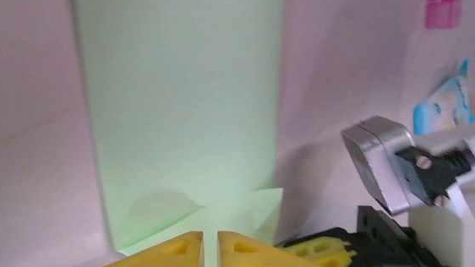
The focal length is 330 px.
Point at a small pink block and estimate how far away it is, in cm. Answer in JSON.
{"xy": [444, 14], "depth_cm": 33.9}
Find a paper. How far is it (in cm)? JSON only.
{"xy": [181, 63], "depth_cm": 14.4}
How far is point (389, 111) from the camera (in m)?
0.31
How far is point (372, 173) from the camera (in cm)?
15.5
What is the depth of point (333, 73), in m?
0.23
